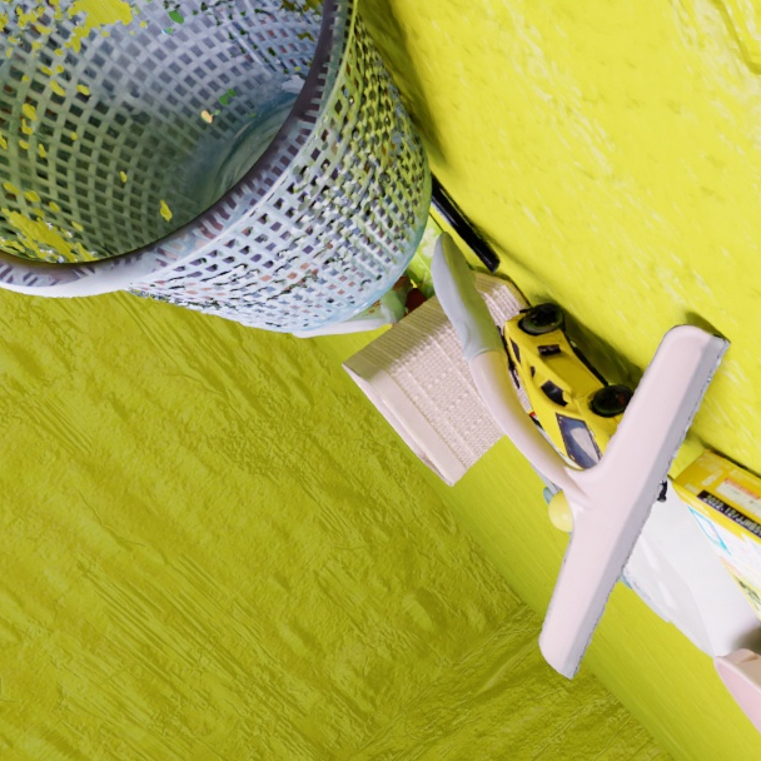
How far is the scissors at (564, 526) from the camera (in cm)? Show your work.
Edges: (542, 480), (633, 588)
Physical span across the line of sight ≈ 14.3 cm
Span in the image = √((633 − 542)² + (588 − 480)²) = 141 px
Focal length ≈ 1150 px
Depth = focal length × physical span / span in the image = 1150 × 14.3 / 141 = 116.6 cm
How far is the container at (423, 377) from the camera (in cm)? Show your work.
Edges: (383, 417), (525, 300)
Physical span across the line of sight ≈ 12.0 cm
Span in the image = √((525 − 383)² + (417 − 300)²) = 184 px
Depth = focal length × physical span / span in the image = 1150 × 12.0 / 184 = 75.0 cm
